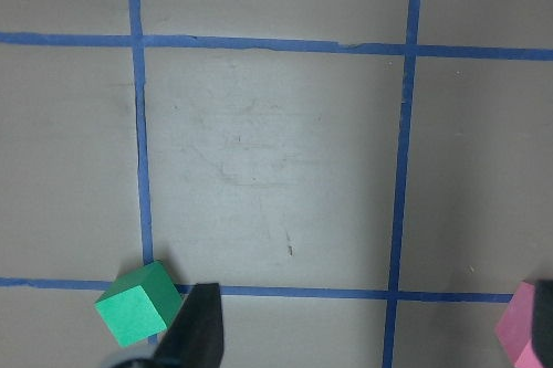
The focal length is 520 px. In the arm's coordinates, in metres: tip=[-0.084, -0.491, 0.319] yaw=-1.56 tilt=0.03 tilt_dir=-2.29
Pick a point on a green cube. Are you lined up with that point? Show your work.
Green cube: pixel (139, 305)
Spot straight below the gripper: (351, 129)
Gap right in the picture: about -0.192 m
Gap up in the picture: about -0.145 m
Picture right, in the arm's axes = (cos(yaw), sin(yaw)) = (cos(-1.56), sin(-1.56)) = (0.011, -1.000)
Picture up, in the arm's axes = (-sin(yaw), cos(yaw)) = (1.000, 0.011)
Move = gap right * picture right + gap up * picture up = -0.192 * (0.011, -1.000) + (-0.145) * (1.000, 0.011) = (-0.147, 0.190) m
Goal = tip + move = (-0.084, -0.491) + (-0.147, 0.190) = (-0.231, -0.301) m
Distance to move = sqrt((-0.147)^2 + 0.190^2) = 0.240 m
Lined up (within 0.02 m)? 0.240 >= 0.02, so no
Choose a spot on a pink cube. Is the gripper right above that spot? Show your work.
Pink cube: pixel (513, 328)
Spot straight below the gripper: (351, 129)
Gap right in the picture: about 0.150 m
Gap up in the picture: about -0.192 m
Picture right, in the arm's axes = (cos(yaw), sin(yaw)) = (cos(-1.56), sin(-1.56)) = (0.011, -1.000)
Picture up, in the arm's axes = (-sin(yaw), cos(yaw)) = (1.000, 0.011)
Move = gap right * picture right + gap up * picture up = 0.150 * (0.011, -1.000) + (-0.192) * (1.000, 0.011) = (-0.190, -0.152) m
Goal = tip + move = (-0.084, -0.491) + (-0.190, -0.152) = (-0.274, -0.643) m
Distance to move = sqrt((-0.190)^2 + (-0.152)^2) = 0.243 m
Lined up (within 0.02 m)? 0.243 >= 0.02, so no
